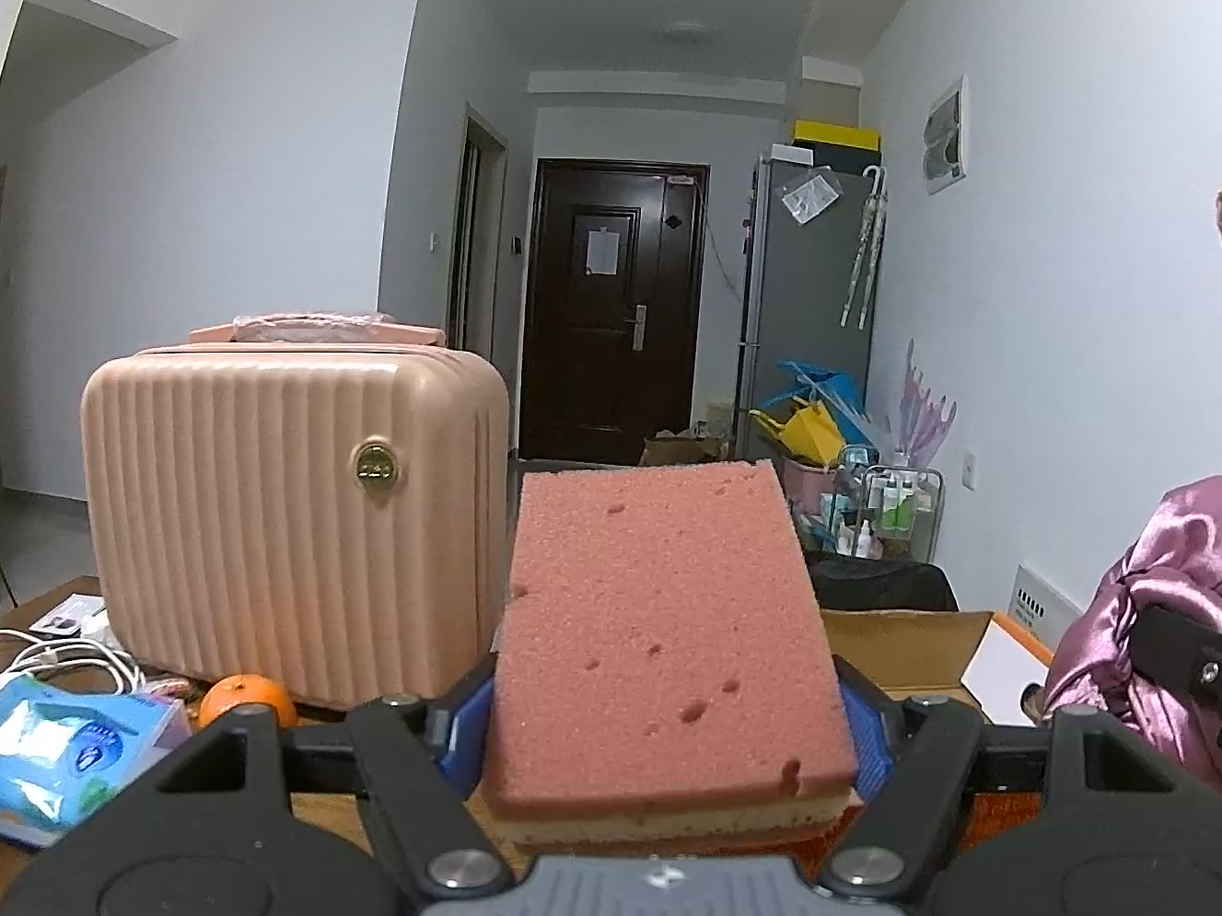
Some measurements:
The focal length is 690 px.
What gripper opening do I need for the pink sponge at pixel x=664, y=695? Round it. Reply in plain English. The pink sponge at pixel x=664, y=695 has a width of 7 centimeters.
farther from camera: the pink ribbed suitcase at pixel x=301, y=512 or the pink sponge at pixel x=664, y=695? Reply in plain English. Comparing the pink sponge at pixel x=664, y=695 and the pink ribbed suitcase at pixel x=301, y=512, the more distant object is the pink ribbed suitcase.
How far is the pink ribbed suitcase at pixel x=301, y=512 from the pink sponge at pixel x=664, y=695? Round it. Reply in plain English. The actual distance between the pink ribbed suitcase at pixel x=301, y=512 and the pink sponge at pixel x=664, y=695 is close to 32 centimeters.
